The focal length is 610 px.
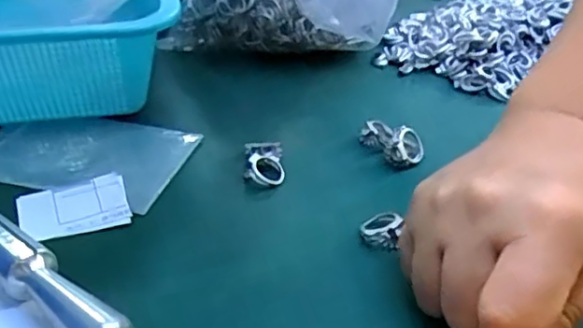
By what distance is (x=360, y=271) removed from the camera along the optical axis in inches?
11.47

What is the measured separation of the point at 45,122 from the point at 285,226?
17.4 cm

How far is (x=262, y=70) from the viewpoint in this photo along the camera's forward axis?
45.5 cm

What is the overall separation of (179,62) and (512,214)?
0.319 meters

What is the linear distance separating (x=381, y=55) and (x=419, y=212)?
23.4 cm

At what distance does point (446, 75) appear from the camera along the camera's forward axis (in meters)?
0.447

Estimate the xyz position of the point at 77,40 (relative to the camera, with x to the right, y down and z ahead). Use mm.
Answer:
(-117, -68, 328)

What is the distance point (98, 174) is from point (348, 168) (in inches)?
5.55

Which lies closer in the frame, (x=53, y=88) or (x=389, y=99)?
(x=53, y=88)

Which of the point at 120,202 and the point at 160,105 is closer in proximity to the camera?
the point at 120,202

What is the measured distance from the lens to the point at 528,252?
210 mm

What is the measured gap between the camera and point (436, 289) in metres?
0.240

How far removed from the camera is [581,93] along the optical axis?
266 mm

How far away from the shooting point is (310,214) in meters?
0.321

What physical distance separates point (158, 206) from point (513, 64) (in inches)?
10.85

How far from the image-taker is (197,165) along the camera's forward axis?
13.93 inches

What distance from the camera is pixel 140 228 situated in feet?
1.009

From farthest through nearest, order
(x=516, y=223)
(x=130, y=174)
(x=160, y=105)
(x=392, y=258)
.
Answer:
(x=160, y=105)
(x=130, y=174)
(x=392, y=258)
(x=516, y=223)

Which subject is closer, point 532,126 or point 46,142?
point 532,126

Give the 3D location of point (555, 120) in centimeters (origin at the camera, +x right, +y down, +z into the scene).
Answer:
(11.0, -1.8, 26.0)

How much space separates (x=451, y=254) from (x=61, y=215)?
194mm

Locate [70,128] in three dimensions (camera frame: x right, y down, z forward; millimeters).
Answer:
(-138, -22, 375)

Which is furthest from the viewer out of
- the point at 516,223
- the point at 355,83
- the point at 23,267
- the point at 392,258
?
the point at 355,83
